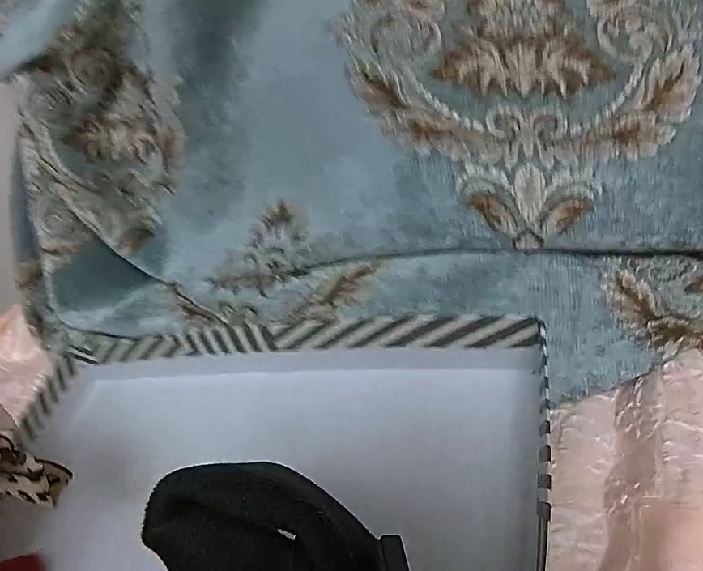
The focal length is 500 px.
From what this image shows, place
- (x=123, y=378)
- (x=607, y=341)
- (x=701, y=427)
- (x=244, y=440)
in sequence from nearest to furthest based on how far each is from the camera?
(x=701, y=427), (x=607, y=341), (x=244, y=440), (x=123, y=378)

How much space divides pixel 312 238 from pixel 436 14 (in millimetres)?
170

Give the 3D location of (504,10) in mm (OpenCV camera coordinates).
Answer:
(86, -167, 253)

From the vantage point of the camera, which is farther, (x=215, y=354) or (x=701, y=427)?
(x=215, y=354)

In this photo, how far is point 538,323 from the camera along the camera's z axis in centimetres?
22.8

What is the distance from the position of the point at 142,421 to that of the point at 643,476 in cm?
29.1

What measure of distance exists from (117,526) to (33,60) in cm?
36.2

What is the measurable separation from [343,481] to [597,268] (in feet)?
0.622

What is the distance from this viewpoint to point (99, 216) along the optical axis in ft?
1.250

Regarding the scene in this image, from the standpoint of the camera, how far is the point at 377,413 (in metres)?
0.250

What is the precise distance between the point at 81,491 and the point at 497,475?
0.819 feet

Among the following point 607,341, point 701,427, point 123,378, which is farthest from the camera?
point 123,378

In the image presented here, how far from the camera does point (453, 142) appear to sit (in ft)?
0.935

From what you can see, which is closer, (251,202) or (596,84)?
(596,84)

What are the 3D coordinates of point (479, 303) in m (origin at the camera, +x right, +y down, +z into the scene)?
(0.073, 0.008, 0.282)

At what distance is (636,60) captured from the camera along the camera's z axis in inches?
9.05

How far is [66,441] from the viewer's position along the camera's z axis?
0.307m

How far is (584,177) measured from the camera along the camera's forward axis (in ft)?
0.866

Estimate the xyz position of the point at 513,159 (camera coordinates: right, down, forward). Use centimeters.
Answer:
(9.3, -7.8, 27.8)

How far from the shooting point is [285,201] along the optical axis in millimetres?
343

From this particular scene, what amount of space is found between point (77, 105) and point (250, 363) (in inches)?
10.69

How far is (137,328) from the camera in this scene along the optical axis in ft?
1.247

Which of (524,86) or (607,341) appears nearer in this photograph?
(607,341)
